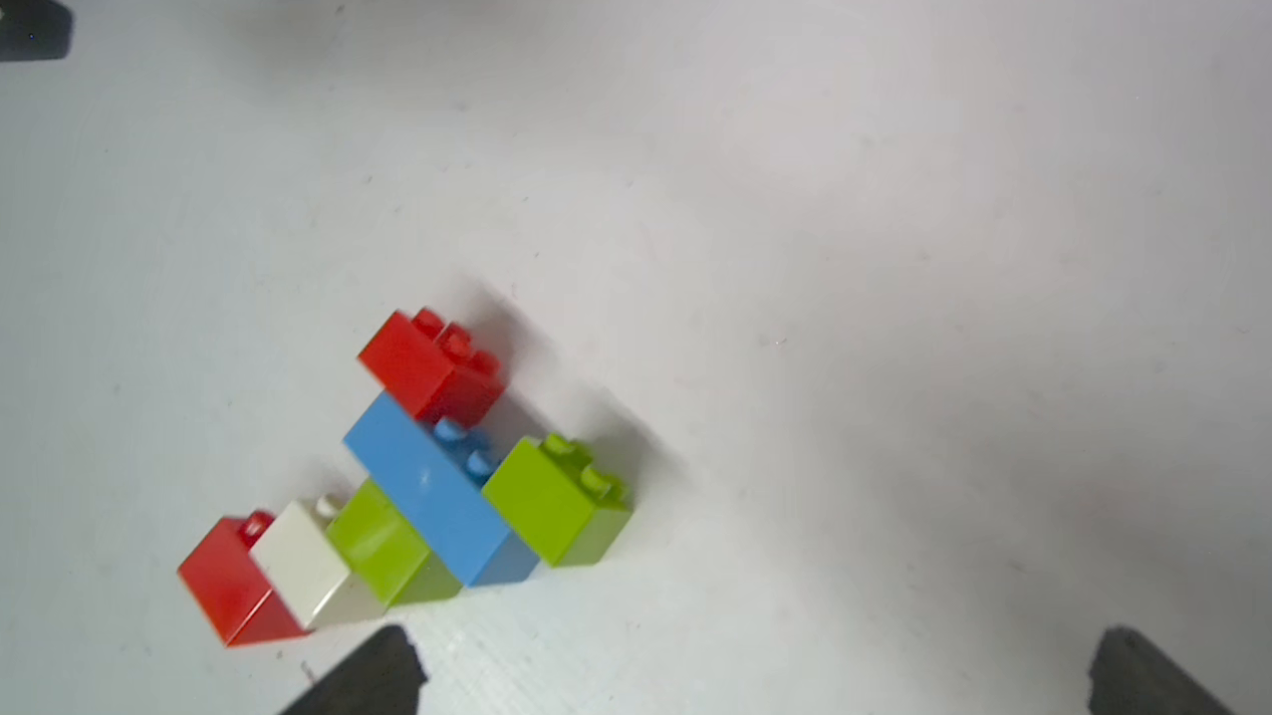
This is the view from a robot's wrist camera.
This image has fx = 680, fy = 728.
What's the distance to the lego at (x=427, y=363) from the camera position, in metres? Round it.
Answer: 0.21 metres, roughly.
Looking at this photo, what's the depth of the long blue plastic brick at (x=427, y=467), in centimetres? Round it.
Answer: It's 20 centimetres away.
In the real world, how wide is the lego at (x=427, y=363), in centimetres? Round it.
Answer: Around 4 centimetres, I'd say.
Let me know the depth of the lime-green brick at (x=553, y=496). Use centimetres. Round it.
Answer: 19 centimetres from the camera.
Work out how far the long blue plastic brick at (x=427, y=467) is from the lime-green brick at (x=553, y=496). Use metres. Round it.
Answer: Best guess: 0.04 metres.
